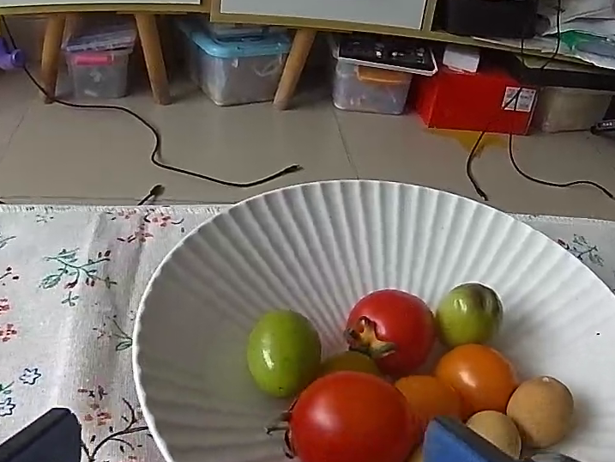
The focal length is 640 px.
Work out which of the green fruit at pixel (283,343) and the white ribbed plate is closer to the camera.
The green fruit.
What's the actual width across the green fruit at pixel (283,343)? Use millimeters.
26 mm.
Can you estimate how far the green fruit at pixel (283,343) is from the white ribbed plate at pixel (312,246)? Use millimeters.
73 mm.
